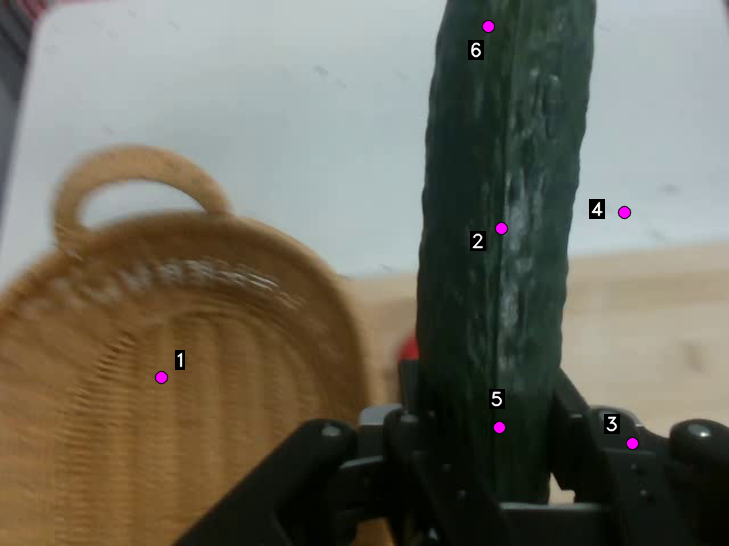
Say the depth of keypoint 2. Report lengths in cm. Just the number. 13.7
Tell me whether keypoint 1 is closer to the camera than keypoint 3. No.
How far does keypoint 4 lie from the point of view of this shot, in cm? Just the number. 50.6
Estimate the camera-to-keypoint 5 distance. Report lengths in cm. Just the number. 14.3
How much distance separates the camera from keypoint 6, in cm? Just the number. 13.3
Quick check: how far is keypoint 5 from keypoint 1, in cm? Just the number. 37.0
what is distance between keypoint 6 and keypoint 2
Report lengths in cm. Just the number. 3.9
